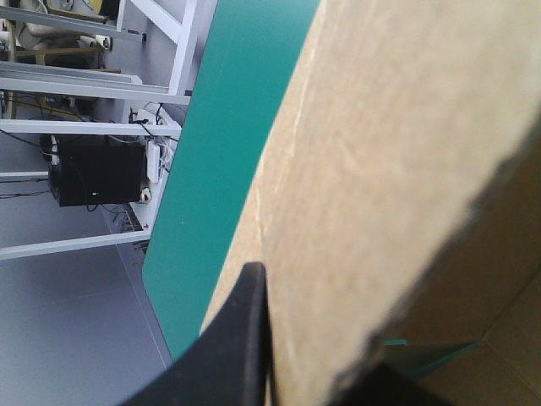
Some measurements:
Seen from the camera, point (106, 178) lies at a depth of 2.30 metres.
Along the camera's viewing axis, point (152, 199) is 2.42 metres out.
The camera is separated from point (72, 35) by 3.26 metres.
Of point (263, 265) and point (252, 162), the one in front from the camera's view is point (263, 265).
